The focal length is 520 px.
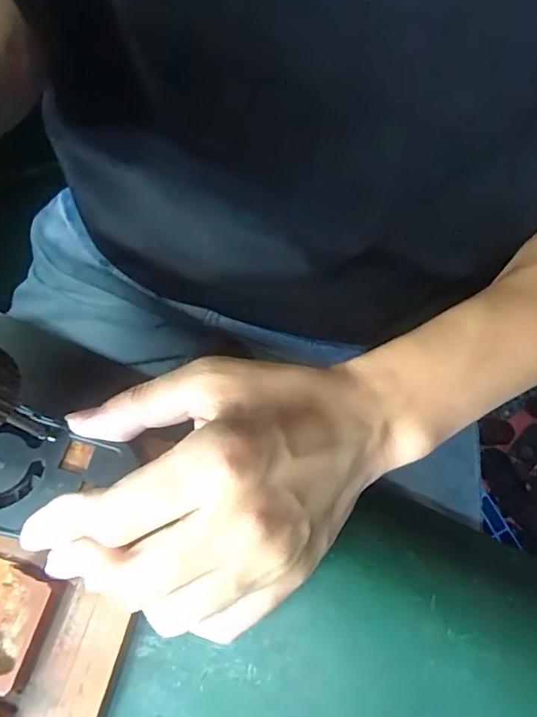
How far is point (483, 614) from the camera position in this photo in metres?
0.210

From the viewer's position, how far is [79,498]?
0.188 m

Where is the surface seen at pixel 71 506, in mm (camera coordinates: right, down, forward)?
(-69, 53, 188)

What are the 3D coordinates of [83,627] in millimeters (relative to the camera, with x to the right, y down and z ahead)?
(-72, 105, 205)

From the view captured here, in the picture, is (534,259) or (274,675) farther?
(534,259)

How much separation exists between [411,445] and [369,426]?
0.081 ft

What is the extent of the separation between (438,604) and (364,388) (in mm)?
95

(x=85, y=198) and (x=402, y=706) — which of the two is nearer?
(x=402, y=706)

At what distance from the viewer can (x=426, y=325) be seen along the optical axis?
0.779 ft

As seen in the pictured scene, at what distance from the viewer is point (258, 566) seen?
0.592 feet

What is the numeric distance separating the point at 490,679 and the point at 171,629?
125 mm

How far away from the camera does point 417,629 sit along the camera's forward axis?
206mm

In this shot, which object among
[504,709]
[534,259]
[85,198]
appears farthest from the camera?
[85,198]

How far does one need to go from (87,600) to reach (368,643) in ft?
0.369

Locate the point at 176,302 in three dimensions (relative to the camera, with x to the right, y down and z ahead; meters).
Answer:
(-0.072, -0.044, 0.426)

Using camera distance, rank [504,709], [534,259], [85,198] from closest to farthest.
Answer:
1. [504,709]
2. [534,259]
3. [85,198]

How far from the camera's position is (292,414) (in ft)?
0.660

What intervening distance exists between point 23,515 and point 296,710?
0.131 m

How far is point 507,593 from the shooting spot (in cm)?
21.7

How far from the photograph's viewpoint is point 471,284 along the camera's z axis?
0.335m

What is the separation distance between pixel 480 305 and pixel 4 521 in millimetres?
224

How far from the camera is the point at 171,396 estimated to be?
214mm
